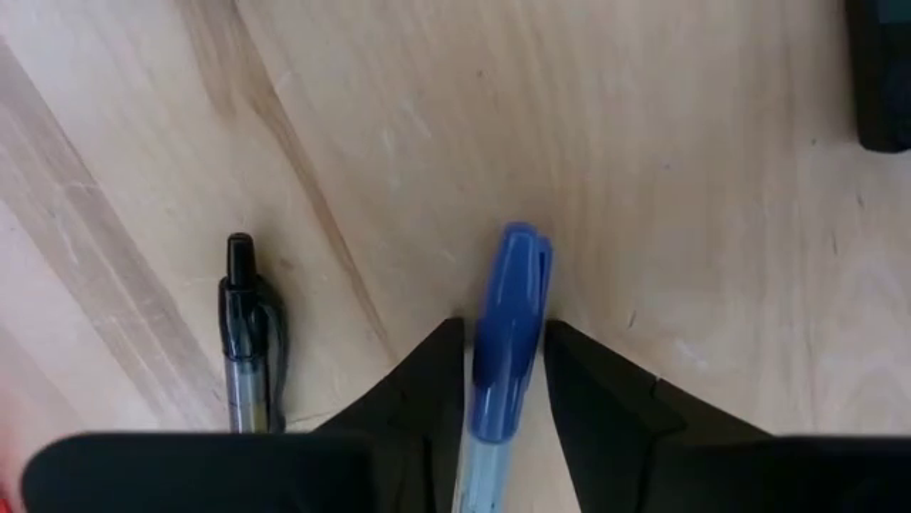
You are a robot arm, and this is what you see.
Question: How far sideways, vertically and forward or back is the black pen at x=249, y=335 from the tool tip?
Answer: 57 mm left, 4 mm up and 7 mm back in the gripper frame.

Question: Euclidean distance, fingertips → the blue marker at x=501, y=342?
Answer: I estimate 12 mm.

